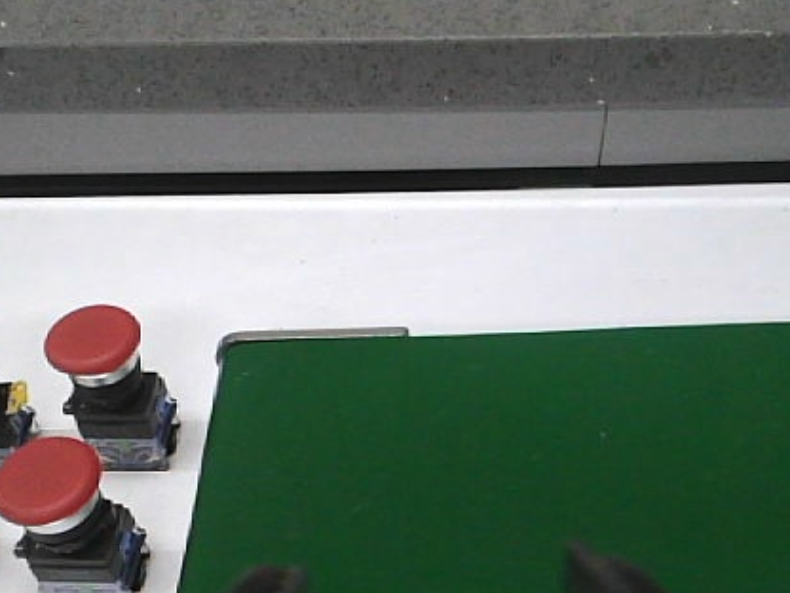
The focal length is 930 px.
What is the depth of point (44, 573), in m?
0.359
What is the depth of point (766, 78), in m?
0.498
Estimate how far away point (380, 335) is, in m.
0.383
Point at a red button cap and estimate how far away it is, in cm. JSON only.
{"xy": [94, 339], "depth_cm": 37.8}
